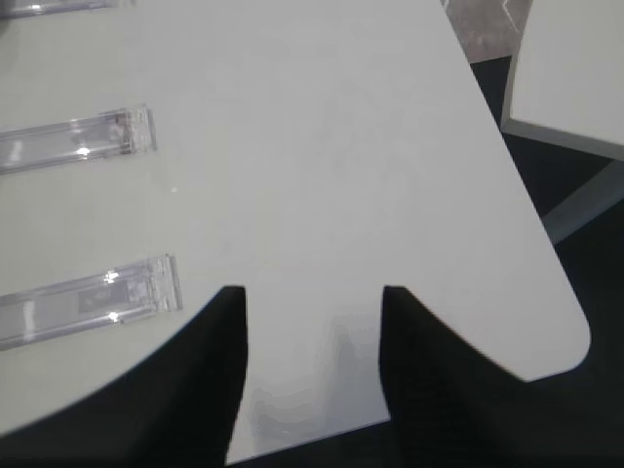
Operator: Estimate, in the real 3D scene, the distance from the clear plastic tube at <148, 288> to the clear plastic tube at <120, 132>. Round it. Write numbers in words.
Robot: Five inches.
